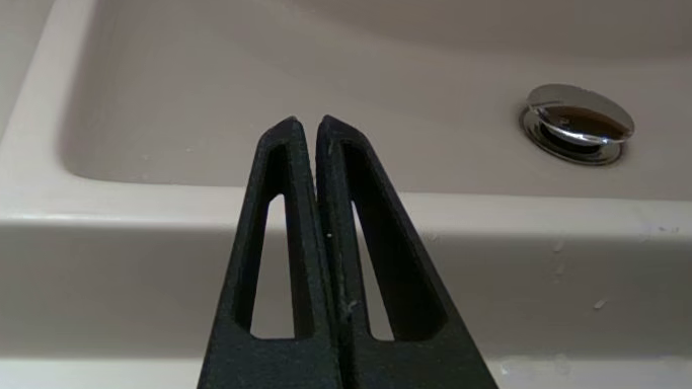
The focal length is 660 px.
**Question:** Where along the depth axis is the chrome drain plug at (577,123), counting from the camera?
**Answer:** 16.9 inches

**Question:** is the chrome drain plug at (577,123) thinner than 1.4 inches across
**Answer:** No

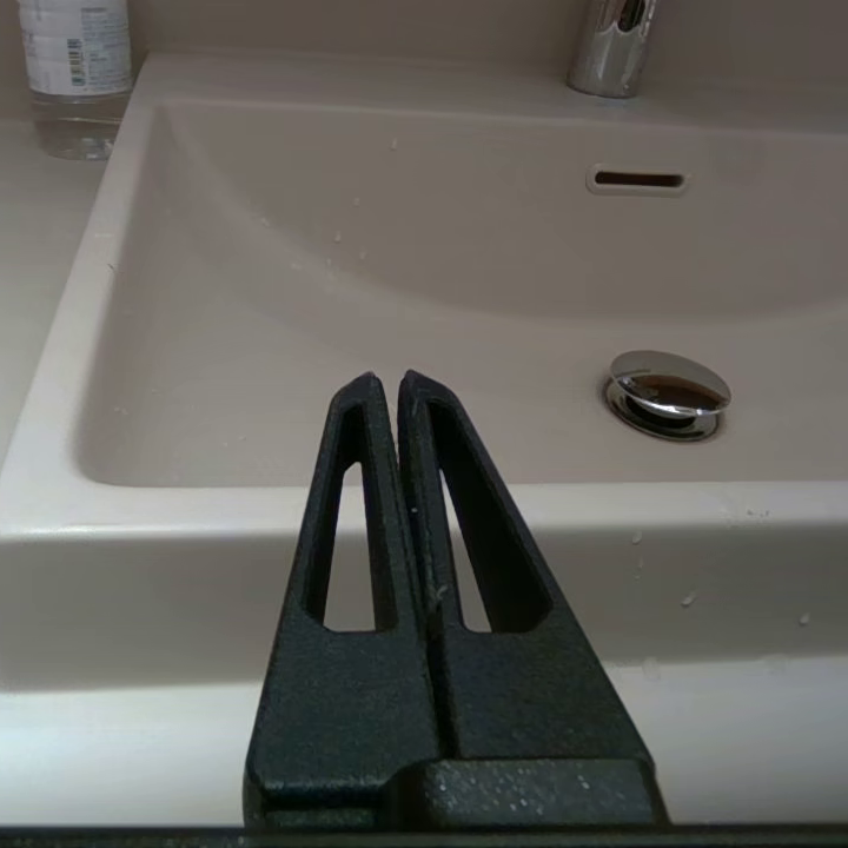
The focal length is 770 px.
**Question:** Where along the depth axis is the basin at (360,216), counting from the camera?
**Answer:** 18.9 inches

